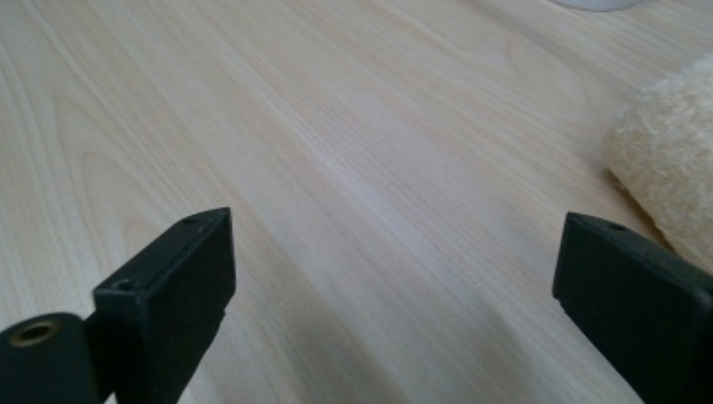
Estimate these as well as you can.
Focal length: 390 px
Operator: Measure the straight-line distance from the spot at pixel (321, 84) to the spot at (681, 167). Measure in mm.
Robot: 133
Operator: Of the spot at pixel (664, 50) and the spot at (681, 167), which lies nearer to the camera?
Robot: spot at (681, 167)
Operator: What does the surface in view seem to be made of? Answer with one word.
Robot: Wood
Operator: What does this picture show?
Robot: It shows a robot gripper's open black fingers above a light wood-grain tabletop, with a pale, rough-textured object at the right and the edge of a whitish rounded item at the top.
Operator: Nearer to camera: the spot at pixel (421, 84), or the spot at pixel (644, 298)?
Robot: spot at pixel (644, 298)
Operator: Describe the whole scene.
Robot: Two black gripper fingers reach in from the lower left and lower right over a pale surface with a wood grain. A cream-coloured, rough, fibrous object is partly in view at the right edge. At the top edge, near the right, a small part of a whitish rounded object can be seen.
